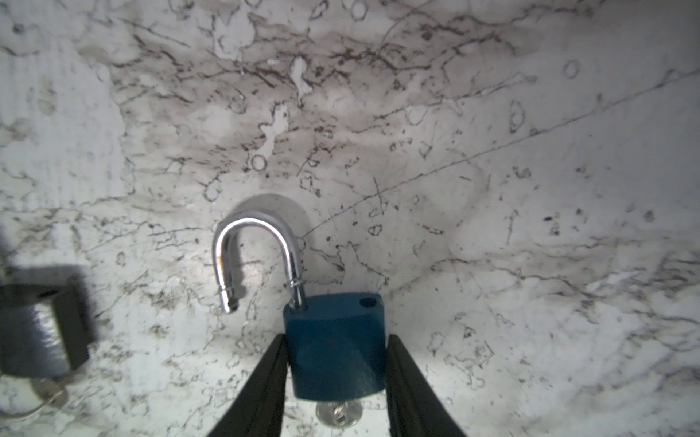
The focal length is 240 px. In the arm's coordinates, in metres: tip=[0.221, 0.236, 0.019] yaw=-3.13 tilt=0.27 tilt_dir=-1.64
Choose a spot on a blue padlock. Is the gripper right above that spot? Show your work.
Blue padlock: at (334, 325)
Where the gripper would land: (337, 349)
Offset right in the picture: about -0.001 m
Offset up in the picture: about 0.014 m
Picture right, in the arm's axes = (cos(yaw), sin(yaw)) = (cos(-3.13), sin(-3.13)) = (-1.000, -0.012)
Picture up, in the arm's axes = (-sin(yaw), cos(yaw)) = (0.012, -1.000)
Move = offset right * picture right + offset up * picture up = -0.001 * (-1.000, -0.012) + 0.014 * (0.012, -1.000) = (0.001, -0.014) m
Target = tip + move = (0.221, 0.236) + (0.001, -0.014) = (0.222, 0.222) m
Length of the move = sqrt(0.001^2 + (-0.014)^2) = 0.014 m
Lined up (within 0.02 m)? 0.014 < 0.02, so yes
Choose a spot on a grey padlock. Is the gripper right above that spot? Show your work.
Grey padlock: at (59, 337)
Where the gripper would land: (337, 349)
Offset right in the picture: about -0.097 m
Offset up in the picture: about 0.010 m
Picture right, in the arm's axes = (cos(yaw), sin(yaw)) = (cos(-3.13), sin(-3.13)) = (-1.000, -0.012)
Picture up, in the arm's axes = (-sin(yaw), cos(yaw)) = (0.012, -1.000)
Move = offset right * picture right + offset up * picture up = -0.097 * (-1.000, -0.012) + 0.010 * (0.012, -1.000) = (0.097, -0.009) m
Target = tip + move = (0.221, 0.236) + (0.097, -0.009) = (0.318, 0.227) m
Length of the move = sqrt(0.097^2 + (-0.009)^2) = 0.097 m
Lined up (within 0.02 m)? 0.097 >= 0.02, so no
